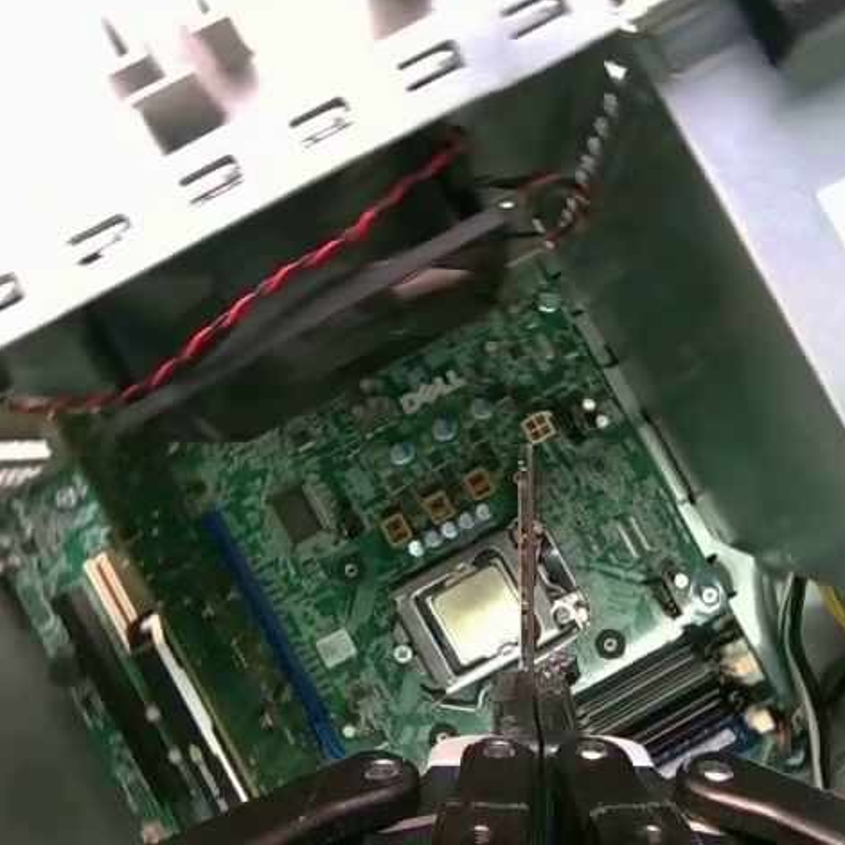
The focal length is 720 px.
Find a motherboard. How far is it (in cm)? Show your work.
Position in the image: (270, 606)
Opposite edges: (80, 705), (676, 498)
Size in the image = sqrt((676 - 80)**2 + (705 - 498)**2) = 631 px
Physical size ~ 24.8 cm
Distance from the camera = focal length * physical size / size in the image = 720 * 24.8 / 631 = 28.3 cm
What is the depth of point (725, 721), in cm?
26.7
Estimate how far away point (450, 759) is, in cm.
10.8
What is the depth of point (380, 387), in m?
0.282
